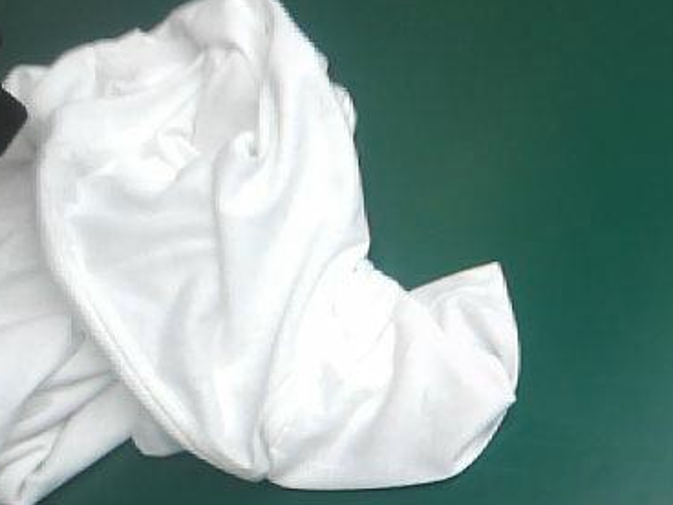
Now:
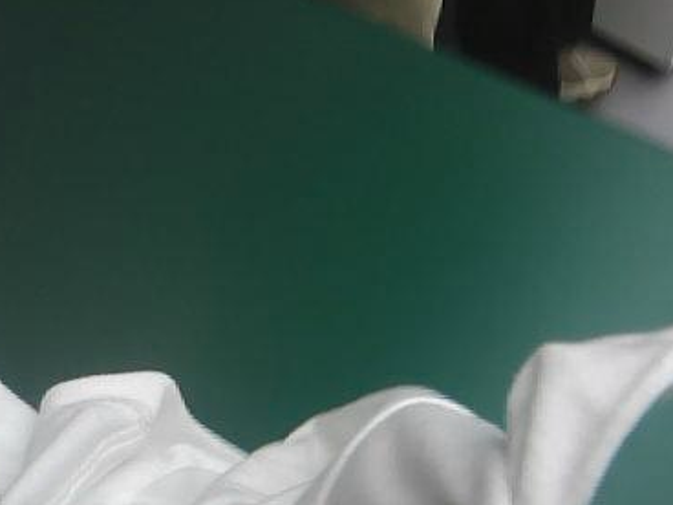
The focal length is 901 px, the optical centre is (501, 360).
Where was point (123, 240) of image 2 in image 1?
[467, 64]
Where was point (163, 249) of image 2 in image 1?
[505, 75]
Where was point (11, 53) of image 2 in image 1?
out of view
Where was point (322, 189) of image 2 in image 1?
out of view
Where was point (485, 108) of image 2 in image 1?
out of view
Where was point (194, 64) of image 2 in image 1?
out of view
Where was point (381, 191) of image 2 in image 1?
out of view
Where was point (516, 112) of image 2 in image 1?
out of view
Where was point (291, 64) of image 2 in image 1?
out of view
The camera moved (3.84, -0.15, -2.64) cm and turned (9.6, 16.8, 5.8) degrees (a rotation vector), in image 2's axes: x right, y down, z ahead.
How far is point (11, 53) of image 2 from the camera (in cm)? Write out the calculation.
In image 1: out of view, so can't triangulate
Depth by eye ≈ 62.4 cm
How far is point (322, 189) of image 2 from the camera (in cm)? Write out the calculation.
In image 1: out of view, so can't triangulate
Depth by eye ≈ 57.9 cm
